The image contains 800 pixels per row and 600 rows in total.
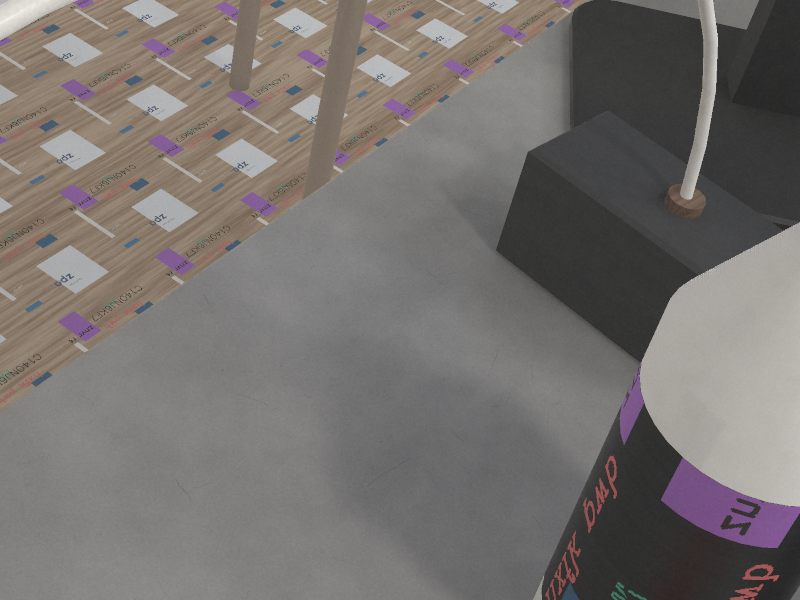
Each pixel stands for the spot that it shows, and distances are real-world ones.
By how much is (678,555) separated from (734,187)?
0.997 ft

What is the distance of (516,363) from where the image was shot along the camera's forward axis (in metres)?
0.54

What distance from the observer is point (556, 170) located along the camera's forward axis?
0.54m

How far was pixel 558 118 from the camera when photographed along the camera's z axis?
0.67 metres

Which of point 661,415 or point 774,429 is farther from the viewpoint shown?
point 661,415

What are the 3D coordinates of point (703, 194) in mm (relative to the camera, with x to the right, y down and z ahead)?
(122, -42, 547)

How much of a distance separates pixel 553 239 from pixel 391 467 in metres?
0.13

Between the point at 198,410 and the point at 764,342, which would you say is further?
the point at 198,410

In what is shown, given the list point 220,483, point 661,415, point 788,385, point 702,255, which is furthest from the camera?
point 702,255

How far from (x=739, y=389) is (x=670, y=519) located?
4.9 centimetres

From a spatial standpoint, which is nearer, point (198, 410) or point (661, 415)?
point (661, 415)

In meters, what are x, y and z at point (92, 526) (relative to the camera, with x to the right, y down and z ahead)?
(-0.101, 0.074, 0.446)

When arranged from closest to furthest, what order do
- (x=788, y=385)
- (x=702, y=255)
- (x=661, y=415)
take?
(x=788, y=385), (x=661, y=415), (x=702, y=255)

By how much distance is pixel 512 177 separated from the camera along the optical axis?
628mm

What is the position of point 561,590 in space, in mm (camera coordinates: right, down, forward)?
(50, 90, 423)

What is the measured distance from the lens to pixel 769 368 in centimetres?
33.6

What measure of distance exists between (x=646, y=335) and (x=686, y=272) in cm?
3.8

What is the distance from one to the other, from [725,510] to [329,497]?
0.16 m

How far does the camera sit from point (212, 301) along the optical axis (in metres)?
0.53

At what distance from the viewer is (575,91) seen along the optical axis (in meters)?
0.68

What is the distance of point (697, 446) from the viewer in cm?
35.1

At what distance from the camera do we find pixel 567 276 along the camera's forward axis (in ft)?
1.84

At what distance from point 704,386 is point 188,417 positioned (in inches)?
8.26
